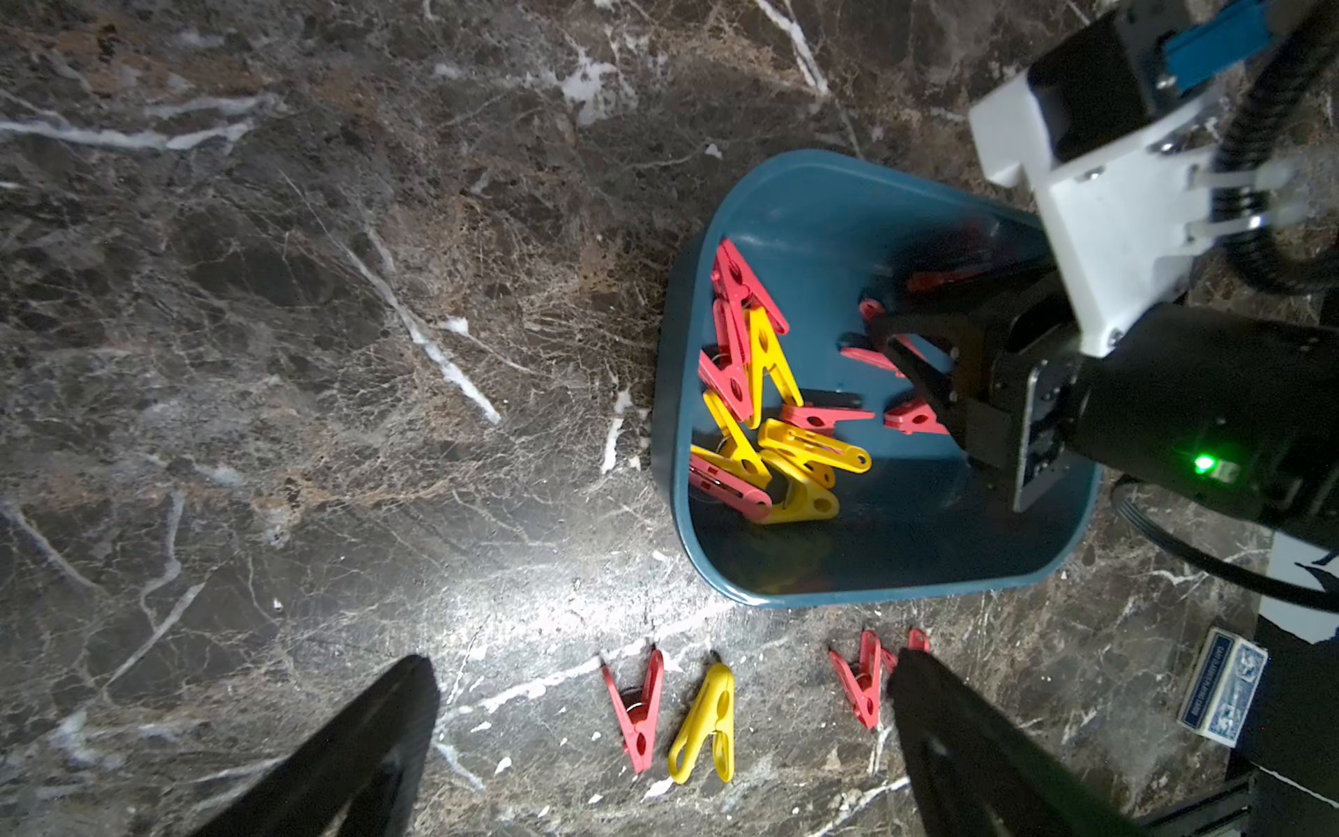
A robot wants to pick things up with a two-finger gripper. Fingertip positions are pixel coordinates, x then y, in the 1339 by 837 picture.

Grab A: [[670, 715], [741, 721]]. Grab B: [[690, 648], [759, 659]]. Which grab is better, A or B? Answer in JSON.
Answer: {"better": "A", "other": "slips"}

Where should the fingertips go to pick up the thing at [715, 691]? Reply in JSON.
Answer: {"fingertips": [[670, 709], [745, 721]]}

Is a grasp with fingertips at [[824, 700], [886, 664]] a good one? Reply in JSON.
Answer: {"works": true}

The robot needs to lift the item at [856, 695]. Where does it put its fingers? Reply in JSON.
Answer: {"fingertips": [[827, 698], [884, 663]]}

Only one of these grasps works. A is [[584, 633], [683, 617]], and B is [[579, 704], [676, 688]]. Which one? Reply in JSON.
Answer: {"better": "B", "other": "misses"}

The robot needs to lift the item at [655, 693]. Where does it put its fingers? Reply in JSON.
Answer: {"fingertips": [[592, 720], [674, 695]]}

